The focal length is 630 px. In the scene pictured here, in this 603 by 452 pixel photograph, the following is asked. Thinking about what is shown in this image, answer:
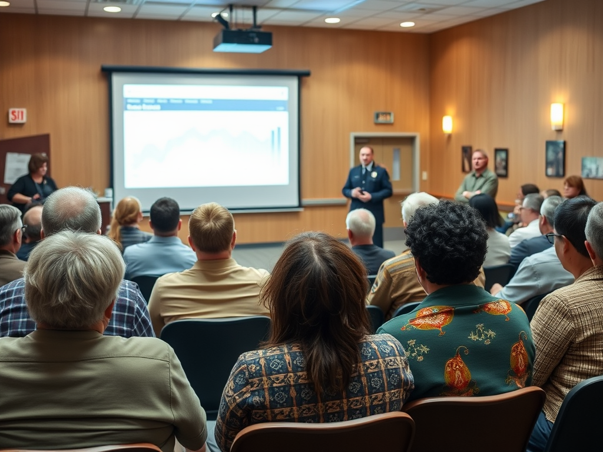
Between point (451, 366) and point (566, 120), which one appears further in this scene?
point (566, 120)

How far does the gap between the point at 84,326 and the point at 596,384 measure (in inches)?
52.1

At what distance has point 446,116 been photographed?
33.0 feet

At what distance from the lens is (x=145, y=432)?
1495 millimetres

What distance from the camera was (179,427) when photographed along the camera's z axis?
1.56 m

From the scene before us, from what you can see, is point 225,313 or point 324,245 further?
point 225,313

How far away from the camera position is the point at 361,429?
1.42 metres

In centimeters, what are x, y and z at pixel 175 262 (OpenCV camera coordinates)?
(-81, 24, 405)

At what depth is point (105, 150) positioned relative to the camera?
29.6 feet

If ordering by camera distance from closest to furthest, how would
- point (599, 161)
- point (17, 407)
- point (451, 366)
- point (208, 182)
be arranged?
point (17, 407) < point (451, 366) < point (599, 161) < point (208, 182)

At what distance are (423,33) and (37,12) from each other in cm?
583

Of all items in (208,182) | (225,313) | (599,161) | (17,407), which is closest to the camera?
(17,407)

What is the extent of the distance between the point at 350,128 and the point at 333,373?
884 cm

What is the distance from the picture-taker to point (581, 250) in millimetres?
2299

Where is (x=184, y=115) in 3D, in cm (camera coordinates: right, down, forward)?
(-172, -162, 926)

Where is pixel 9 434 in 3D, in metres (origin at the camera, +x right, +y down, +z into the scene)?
(-0.66, 0.47, 1.43)

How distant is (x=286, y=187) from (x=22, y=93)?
156 inches

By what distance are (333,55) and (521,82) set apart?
2.90m

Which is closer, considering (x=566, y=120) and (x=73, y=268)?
(x=73, y=268)

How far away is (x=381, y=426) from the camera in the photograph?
1.44 m

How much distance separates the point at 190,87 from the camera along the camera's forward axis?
9.24 metres

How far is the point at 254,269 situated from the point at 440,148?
788 centimetres

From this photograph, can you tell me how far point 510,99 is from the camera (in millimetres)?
8773
